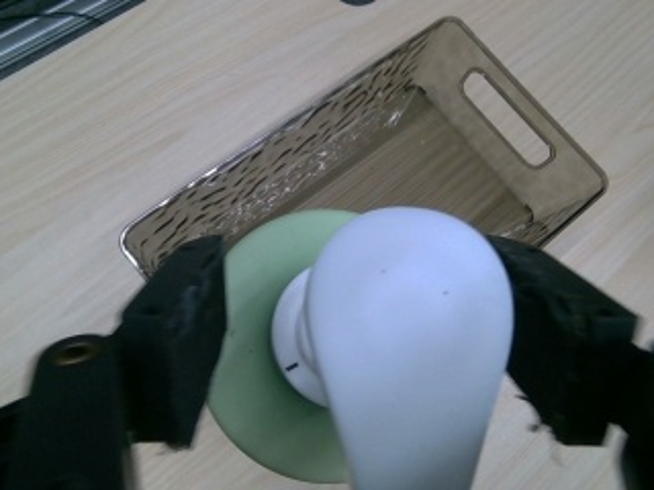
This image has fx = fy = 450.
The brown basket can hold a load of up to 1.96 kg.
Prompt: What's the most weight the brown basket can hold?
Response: 1.96 kg

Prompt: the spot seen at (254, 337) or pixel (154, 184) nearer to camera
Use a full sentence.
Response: Of the spot seen at (254, 337) and pixel (154, 184), the one in front from the camera's view is the spot seen at (254, 337).

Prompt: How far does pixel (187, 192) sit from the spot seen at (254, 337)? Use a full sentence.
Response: The real-world distance between the spot seen at (254, 337) and pixel (187, 192) is approximately 15.7 centimeters.

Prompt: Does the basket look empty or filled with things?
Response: It looks empty

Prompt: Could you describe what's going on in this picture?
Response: A white and pale green object with a rounded top is close to the camera, between the black jaws of a gripper. Behind it, a see-through brown basket with a cut-out handle sits on a light wood-grain surface.

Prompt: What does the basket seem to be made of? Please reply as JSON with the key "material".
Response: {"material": "plastic"}

